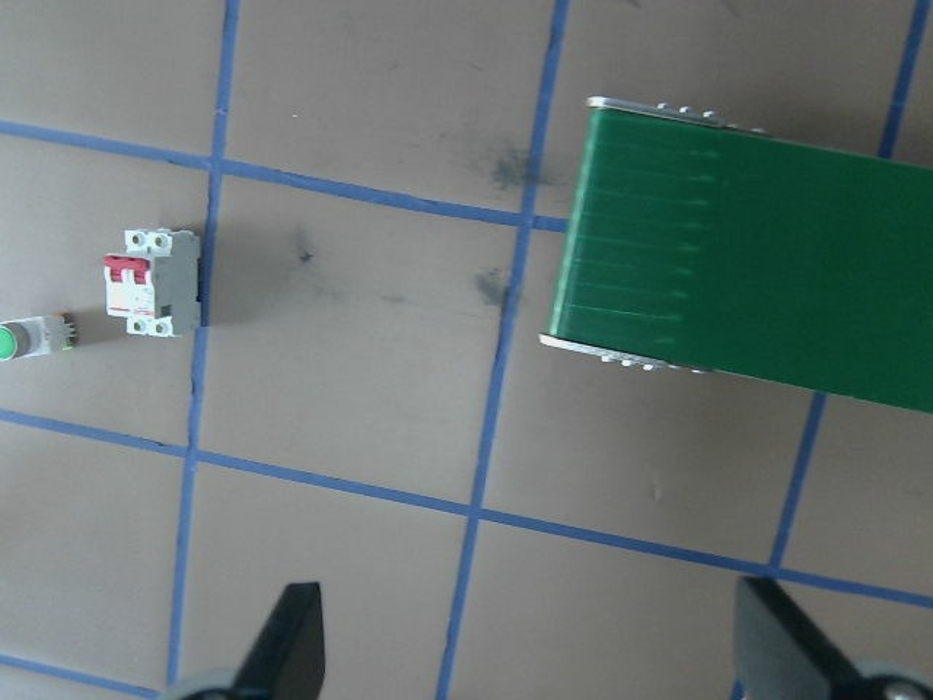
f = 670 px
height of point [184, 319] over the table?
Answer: 2.6cm
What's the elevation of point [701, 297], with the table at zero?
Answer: 7.0cm
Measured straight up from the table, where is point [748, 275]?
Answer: 6.9cm
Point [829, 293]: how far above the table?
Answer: 6.9cm
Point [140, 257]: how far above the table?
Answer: 6.5cm
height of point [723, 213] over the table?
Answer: 6.9cm
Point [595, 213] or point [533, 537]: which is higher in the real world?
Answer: Point [595, 213]
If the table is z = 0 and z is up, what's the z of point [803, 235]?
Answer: 6.9cm
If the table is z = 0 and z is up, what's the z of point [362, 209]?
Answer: 0.0cm
